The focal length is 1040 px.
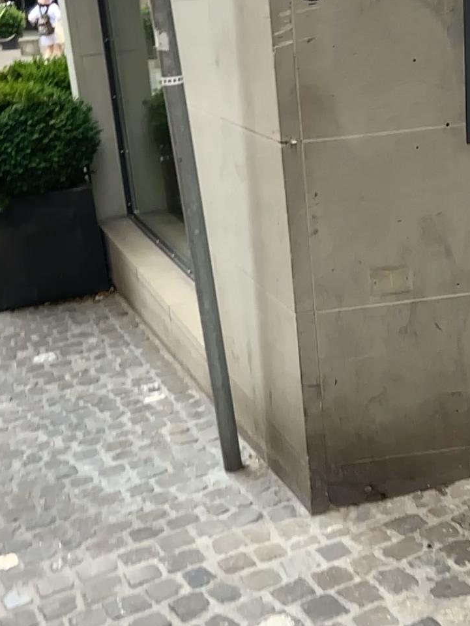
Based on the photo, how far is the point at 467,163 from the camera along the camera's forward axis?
2683mm

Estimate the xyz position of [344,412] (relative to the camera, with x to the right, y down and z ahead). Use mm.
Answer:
(305, 279, 2887)

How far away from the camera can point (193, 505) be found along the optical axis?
3156 mm

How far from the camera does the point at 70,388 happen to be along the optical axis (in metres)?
4.32

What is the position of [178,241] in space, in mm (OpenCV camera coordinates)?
(-238, -300, 4397)

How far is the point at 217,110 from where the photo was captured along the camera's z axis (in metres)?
3.01

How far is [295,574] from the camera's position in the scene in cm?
267

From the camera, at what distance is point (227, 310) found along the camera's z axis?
10.9 feet

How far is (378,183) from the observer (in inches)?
106

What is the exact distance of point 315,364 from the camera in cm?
283

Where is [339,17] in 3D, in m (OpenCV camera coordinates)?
(0.26, -0.73, 2.54)

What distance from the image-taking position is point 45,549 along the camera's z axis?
3.04 meters
